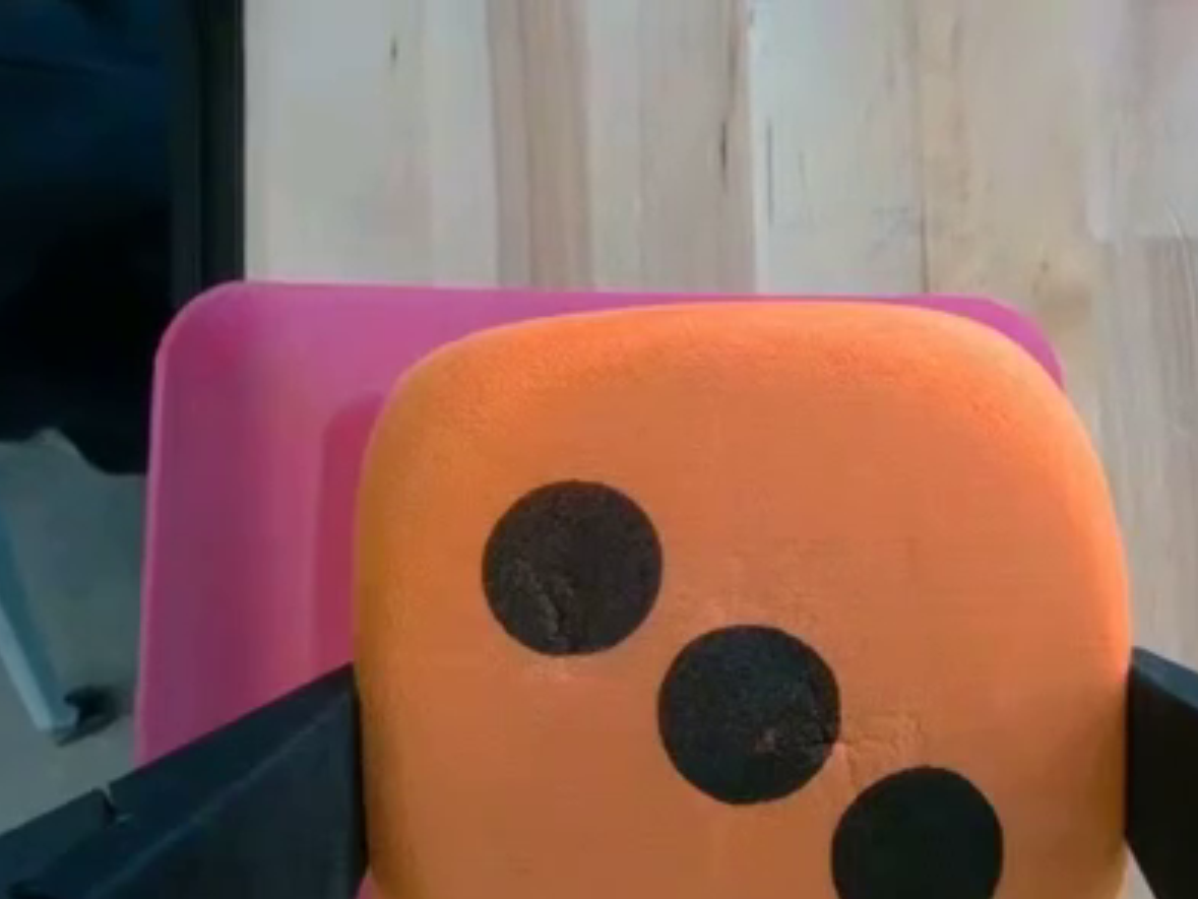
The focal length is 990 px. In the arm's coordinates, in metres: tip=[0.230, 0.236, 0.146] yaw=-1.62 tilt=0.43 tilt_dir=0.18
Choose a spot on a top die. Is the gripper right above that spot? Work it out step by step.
Top die: pixel (742, 687)
Where the gripper would land: (768, 709)
Offset right in the picture ≈ -0.002 m
Offset up in the picture ≈ 0.004 m
Picture right, in the arm's axes = (cos(yaw), sin(yaw)) = (cos(-1.62), sin(-1.62)) = (-0.049, -0.999)
Picture up, in the arm's axes = (-sin(yaw), cos(yaw)) = (0.999, -0.049)
Move = offset right × picture right + offset up × picture up = -0.002 × (-0.049, -0.999) + 0.004 × (0.999, -0.049) = (0.004, 0.002) m
Goal = tip + move = (0.230, 0.236) + (0.004, 0.002) = (0.234, 0.238) m
Length of the move = √(0.004² + 0.002²) = 0.004 m
Lined up (within 0.02 m)? 0.004 < 0.02, so yes
